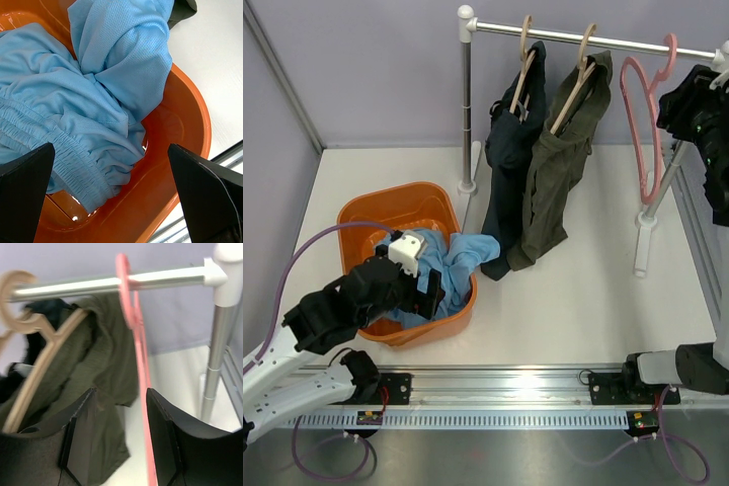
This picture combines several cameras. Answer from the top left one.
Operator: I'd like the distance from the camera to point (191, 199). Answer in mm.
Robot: 110 mm.
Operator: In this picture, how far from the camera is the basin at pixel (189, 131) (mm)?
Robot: 215 mm.
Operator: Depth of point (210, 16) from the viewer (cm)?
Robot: 40.0 cm.
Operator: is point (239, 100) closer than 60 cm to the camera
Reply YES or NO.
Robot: YES.
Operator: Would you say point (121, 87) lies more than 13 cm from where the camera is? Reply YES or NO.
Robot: YES.
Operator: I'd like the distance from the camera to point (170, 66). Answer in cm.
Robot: 19.4 cm.
